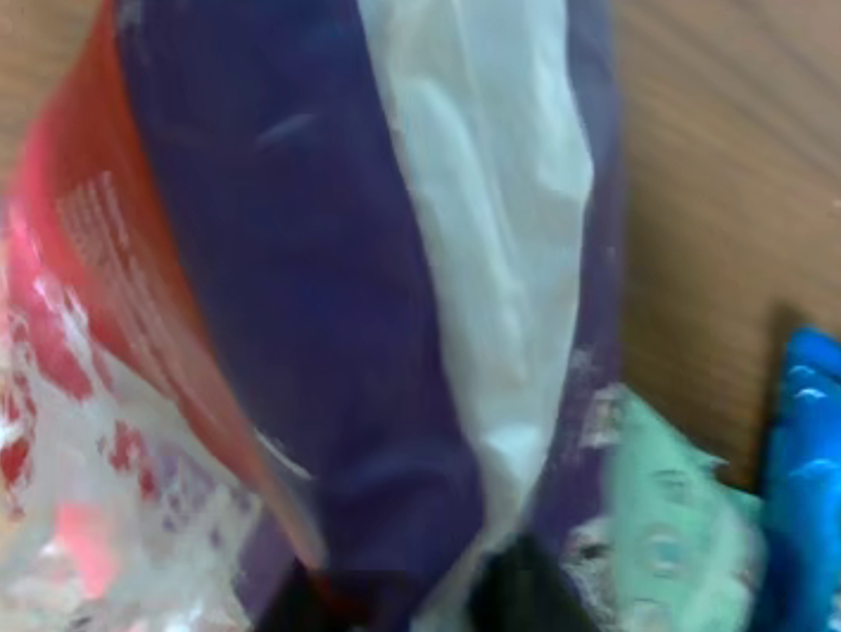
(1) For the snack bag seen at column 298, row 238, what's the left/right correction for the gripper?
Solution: left 0.4 in
